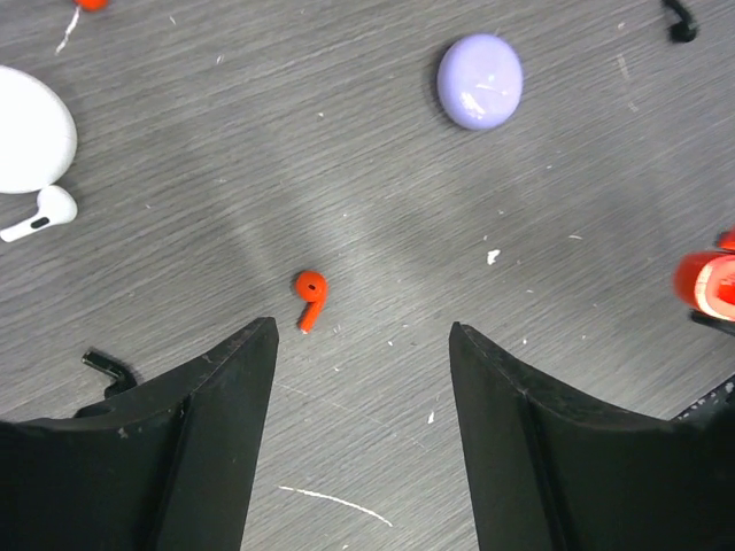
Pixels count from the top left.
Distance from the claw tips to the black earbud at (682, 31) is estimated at 31.0 cm.
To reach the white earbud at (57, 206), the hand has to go left.
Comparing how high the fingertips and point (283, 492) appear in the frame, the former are higher.
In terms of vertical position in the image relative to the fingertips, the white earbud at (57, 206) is further up.
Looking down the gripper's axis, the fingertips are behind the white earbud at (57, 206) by 6.2 cm.
